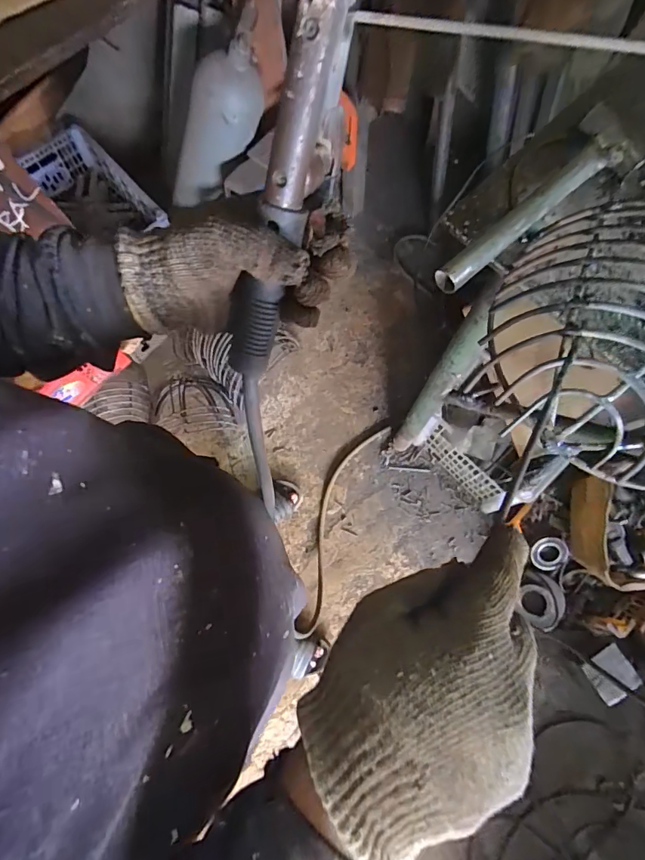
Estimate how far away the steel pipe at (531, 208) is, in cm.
40.5
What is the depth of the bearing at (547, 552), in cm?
112.1
